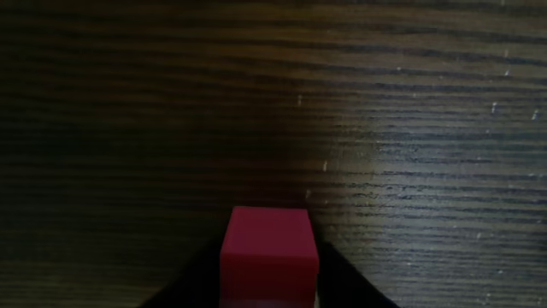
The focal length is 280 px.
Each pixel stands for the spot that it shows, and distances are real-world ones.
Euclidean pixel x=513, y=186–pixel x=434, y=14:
0.062 meters
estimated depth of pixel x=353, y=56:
0.082 meters
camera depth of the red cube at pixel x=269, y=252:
0.073 meters
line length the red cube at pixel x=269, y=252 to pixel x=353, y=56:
0.061 meters
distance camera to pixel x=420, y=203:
0.094 meters
